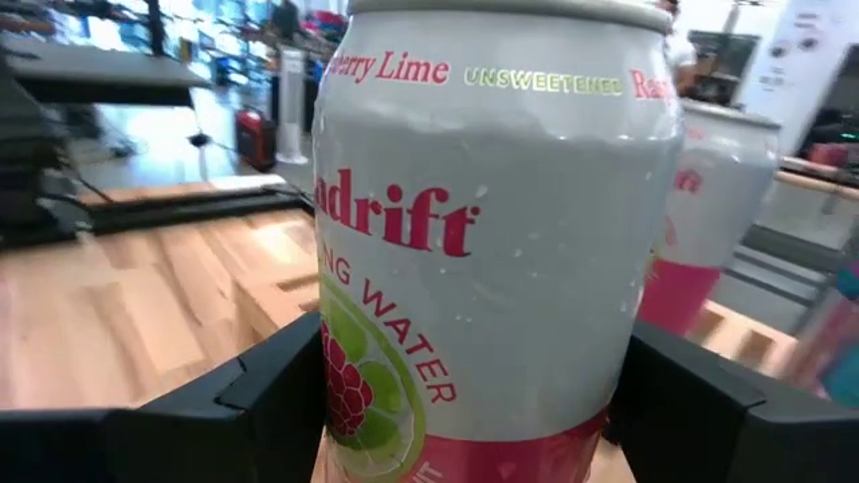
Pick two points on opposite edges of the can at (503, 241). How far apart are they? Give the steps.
Actual span ≈ 5.5 cm
Endpoints: (318, 241), (651, 241)
Span in the image = 651 − 318 = 333 px
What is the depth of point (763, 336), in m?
0.27
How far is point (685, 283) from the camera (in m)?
0.21
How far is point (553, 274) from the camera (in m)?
0.06
